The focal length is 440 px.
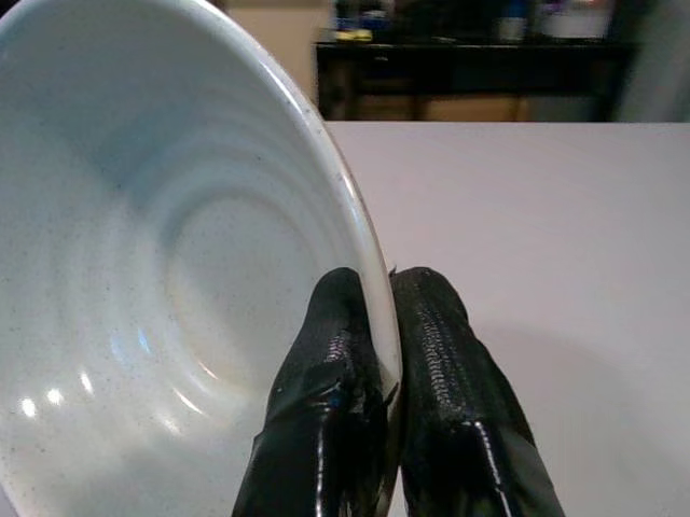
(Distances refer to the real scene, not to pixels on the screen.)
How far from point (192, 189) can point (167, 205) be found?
1.3 centimetres

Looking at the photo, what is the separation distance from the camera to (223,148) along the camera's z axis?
0.394 ft

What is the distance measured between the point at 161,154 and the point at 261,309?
0.056 m

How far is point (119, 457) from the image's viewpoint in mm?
146

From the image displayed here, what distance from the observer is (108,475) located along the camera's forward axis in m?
0.144

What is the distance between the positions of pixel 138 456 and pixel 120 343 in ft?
0.126

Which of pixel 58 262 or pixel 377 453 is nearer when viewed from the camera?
pixel 377 453

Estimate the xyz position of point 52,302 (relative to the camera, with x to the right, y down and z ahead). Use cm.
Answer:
(-10.2, 1.7, 15.1)

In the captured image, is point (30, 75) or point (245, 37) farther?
point (30, 75)

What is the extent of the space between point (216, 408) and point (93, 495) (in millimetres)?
46

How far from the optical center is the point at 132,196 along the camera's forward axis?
0.144m

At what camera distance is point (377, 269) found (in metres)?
0.071

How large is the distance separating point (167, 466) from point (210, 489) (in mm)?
18

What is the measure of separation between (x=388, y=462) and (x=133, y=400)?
4.66 inches

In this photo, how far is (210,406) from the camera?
147 millimetres

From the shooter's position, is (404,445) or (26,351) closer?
(404,445)

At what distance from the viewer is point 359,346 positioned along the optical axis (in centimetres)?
6.6

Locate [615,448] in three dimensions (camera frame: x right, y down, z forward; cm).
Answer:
(15.5, 11.2, 25.1)

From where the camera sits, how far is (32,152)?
13.1cm

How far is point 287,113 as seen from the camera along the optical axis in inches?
2.67

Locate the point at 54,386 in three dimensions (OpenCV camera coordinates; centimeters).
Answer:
(-10.2, 4.6, 15.2)
